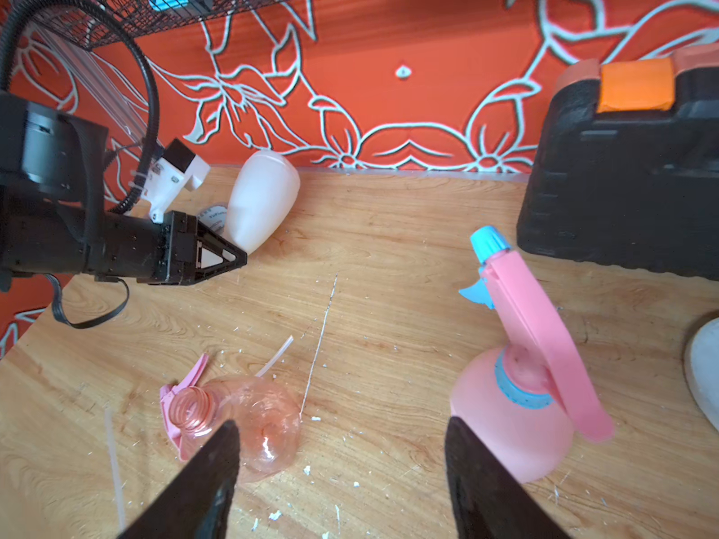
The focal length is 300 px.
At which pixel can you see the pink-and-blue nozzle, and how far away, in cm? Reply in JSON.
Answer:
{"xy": [524, 317], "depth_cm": 13.6}

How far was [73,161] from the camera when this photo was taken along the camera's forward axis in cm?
22.1

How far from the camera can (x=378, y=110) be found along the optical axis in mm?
447

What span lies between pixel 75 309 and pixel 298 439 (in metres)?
0.488

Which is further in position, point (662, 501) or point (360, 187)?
point (360, 187)

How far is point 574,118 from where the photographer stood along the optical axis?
0.678 ft

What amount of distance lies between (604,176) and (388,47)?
282 millimetres

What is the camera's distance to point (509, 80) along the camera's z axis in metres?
0.365

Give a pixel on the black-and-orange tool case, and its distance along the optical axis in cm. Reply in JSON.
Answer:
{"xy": [668, 187], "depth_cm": 22.6}

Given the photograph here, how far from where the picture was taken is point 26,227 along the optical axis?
215 mm

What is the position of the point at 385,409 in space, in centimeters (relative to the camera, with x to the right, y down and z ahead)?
(2.5, 13.2, 31.0)

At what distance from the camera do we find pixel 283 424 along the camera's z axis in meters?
0.315

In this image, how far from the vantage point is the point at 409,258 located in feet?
1.309

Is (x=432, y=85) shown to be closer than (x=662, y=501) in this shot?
No

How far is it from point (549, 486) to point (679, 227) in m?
0.220

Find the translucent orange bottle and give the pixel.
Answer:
(257,421)

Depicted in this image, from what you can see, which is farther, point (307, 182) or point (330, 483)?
point (307, 182)

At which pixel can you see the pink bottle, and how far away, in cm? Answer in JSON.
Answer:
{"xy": [504, 421], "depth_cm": 18.6}

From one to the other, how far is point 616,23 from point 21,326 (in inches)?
38.67

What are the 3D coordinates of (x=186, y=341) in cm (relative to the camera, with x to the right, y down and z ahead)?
(-24.5, 9.4, 41.5)

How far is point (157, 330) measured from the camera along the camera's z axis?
1.435ft
